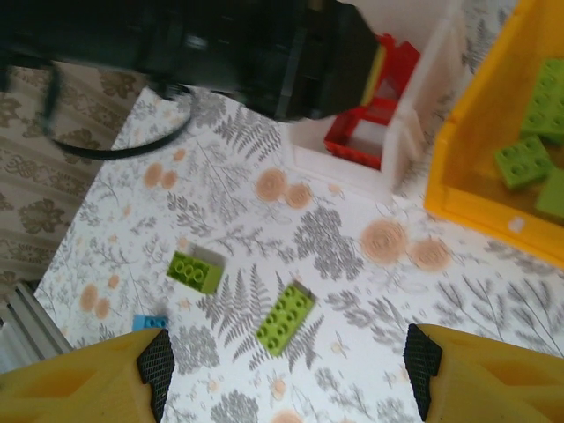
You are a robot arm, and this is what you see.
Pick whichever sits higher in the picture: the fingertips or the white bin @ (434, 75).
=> the white bin @ (434, 75)
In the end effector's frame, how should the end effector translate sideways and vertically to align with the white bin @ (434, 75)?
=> right 0.120 meters / up 0.055 meters
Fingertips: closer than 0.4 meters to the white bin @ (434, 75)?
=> yes
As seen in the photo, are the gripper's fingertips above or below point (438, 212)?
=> below
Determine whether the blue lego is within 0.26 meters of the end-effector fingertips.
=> no
